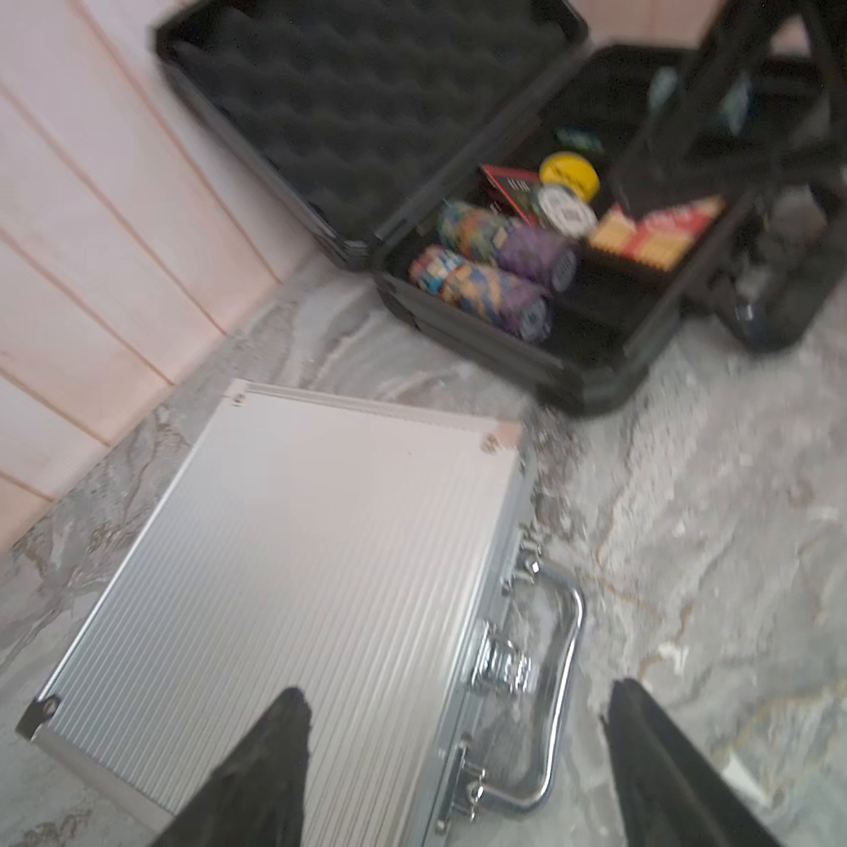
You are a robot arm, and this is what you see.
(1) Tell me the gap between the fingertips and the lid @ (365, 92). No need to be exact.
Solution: About 44 cm from the lid @ (365, 92).
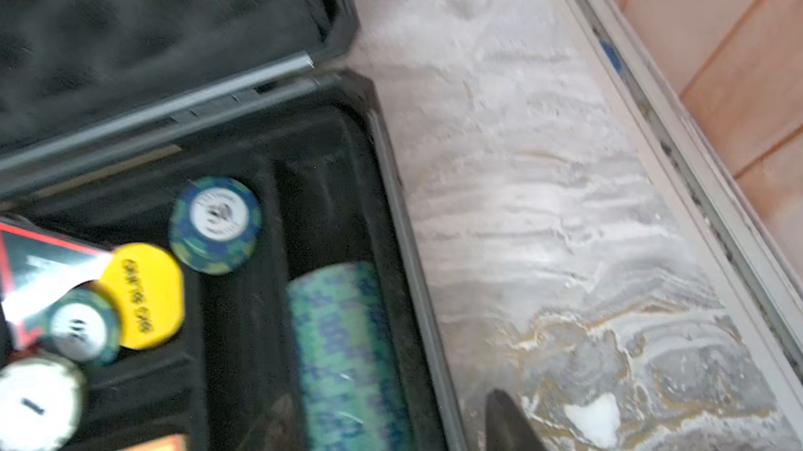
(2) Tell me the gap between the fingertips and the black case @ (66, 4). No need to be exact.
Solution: About 24 cm from the black case @ (66, 4).
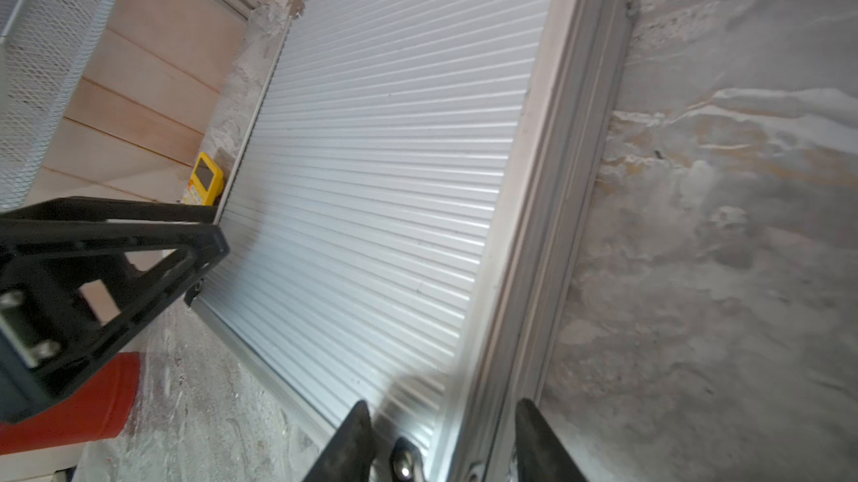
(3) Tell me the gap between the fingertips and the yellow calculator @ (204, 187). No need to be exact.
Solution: About 41 cm from the yellow calculator @ (204, 187).
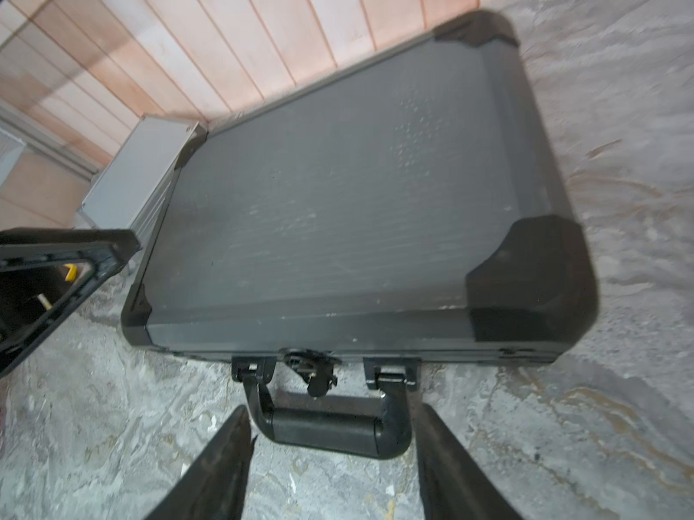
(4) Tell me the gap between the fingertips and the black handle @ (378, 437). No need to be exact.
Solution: About 13 cm from the black handle @ (378, 437).
